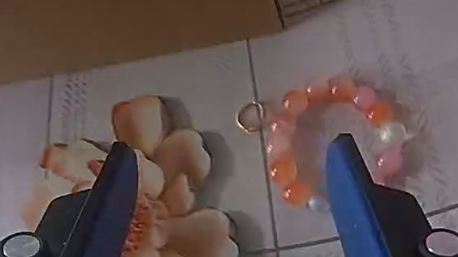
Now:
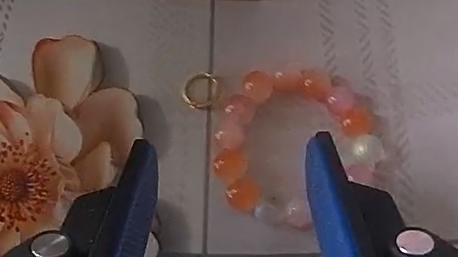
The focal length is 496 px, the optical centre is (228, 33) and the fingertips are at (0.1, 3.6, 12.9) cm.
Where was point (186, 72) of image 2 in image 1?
[237, 104]
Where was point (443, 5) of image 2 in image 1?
out of view
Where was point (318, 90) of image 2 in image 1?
[344, 94]
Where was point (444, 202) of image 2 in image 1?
out of view
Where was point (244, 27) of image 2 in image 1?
[276, 56]
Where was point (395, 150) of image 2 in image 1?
[418, 129]
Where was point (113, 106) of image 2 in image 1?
[182, 144]
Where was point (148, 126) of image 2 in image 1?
[214, 154]
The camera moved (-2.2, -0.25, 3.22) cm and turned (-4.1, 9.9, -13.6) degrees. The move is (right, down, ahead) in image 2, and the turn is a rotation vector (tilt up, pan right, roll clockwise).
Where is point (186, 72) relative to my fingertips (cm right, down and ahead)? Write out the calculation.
In image 1: (237, 104)
Lens distortion: small
Corrected for the turn = (237, 104) rotated by (4.1, -9.9, 13.6) degrees = (139, 59)
Shift in x = 139 - 186 = -47 px
Pixels from centre = 139 - 228 = -89 px
Depth = (focal length * move right - pixels from centre * move ahead) / shift = (496 * (-2.2) - (-89) * 3.22) / (-47) = (-1091.2 - (-286.58)) / (-47) = -804.62 / (-47) = 17.1 cm
Right of the camera = (x - centre x) * depth / focal length = (186 - 228) * 17.1 / 496 = -1.4 cm
Down from the camera = (y - centre y) * depth / focal length = (72 - 33) * 17.1 / 496 = 1.3 cm
Offset = (right, down, depth) - fingertips = (-1.4, 1.3, 17.1) - (0.1, 3.6, 12.9) = (-1.5, -2.3, 4.2) cm
Between the fingers? no
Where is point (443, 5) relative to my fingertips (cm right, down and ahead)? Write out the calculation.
In image 1: out of view, so can't triangulate
Depth ~ 16.5 cm
Right of the camera ~ 7.7 cm
Down from the camera ~ -1.0 cm
Offset = (right, down, depth) - fingertips = (7.7, -1.0, 16.5) - (0.1, 3.6, 12.9) = (7.6, -4.6, 3.6) cm
Between the fingers? no
